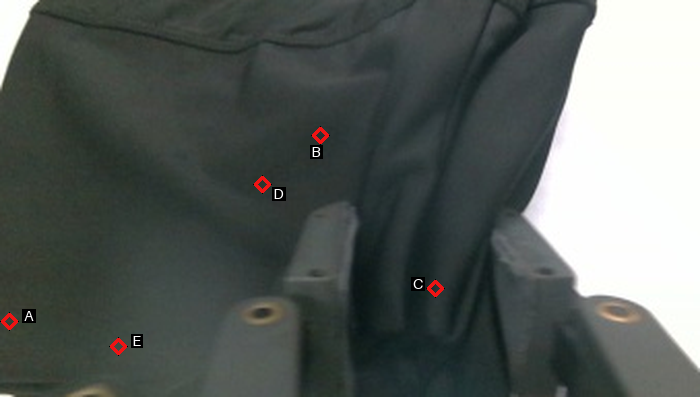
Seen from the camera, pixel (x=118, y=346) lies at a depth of 13.0 cm.
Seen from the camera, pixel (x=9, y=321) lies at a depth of 14.5 cm.
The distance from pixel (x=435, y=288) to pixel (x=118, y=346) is 9.4 cm.
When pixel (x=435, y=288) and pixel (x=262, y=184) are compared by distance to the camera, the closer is pixel (x=435, y=288).
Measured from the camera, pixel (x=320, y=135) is 15.7 cm away.
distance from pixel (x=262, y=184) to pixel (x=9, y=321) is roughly 9.0 cm
